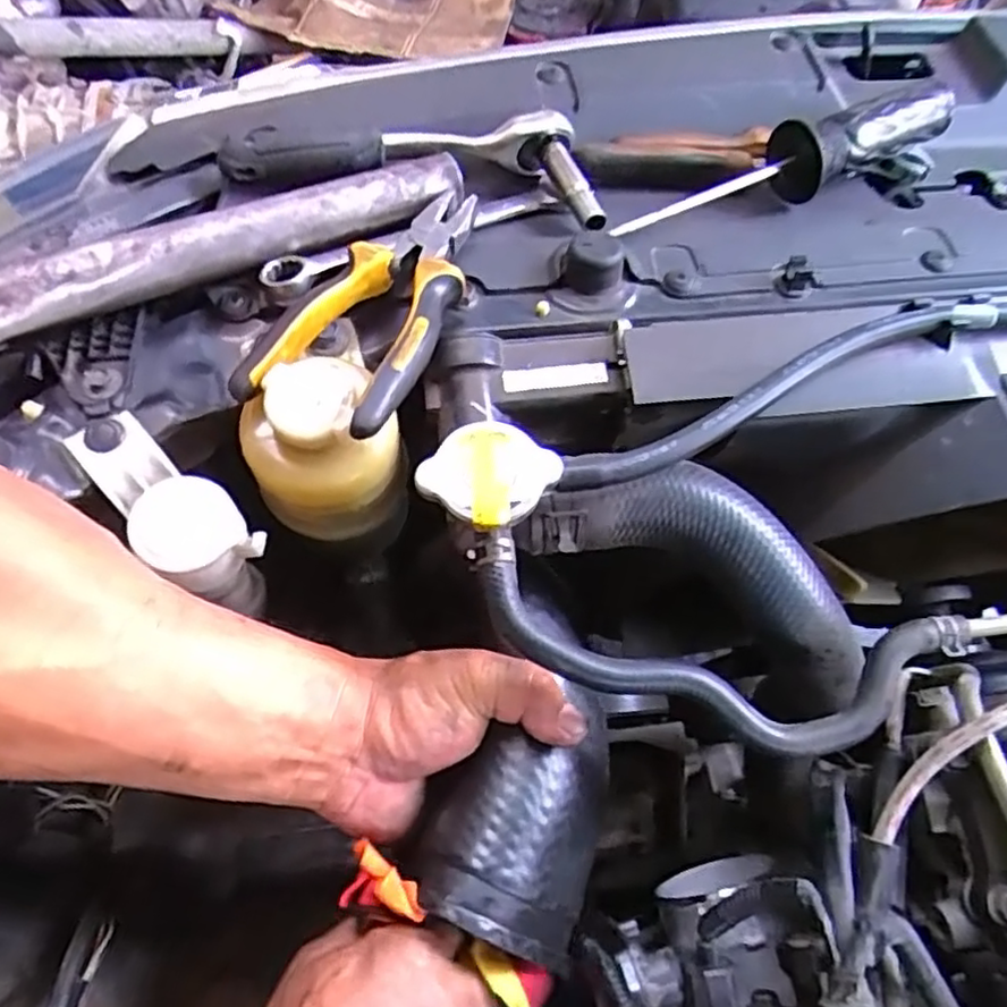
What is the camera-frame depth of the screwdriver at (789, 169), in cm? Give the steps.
Edges: (614, 228), (930, 167)
Actual size across the line of sight ≈ 18.6 cm
Size in pixels = √((930 − 614)² + (228 − 167)²) = 322 px
Focal length ≈ 760 px
Depth = focal length × actual size / size in pixels = 760 × 18.6 / 322 = 43.9 cm
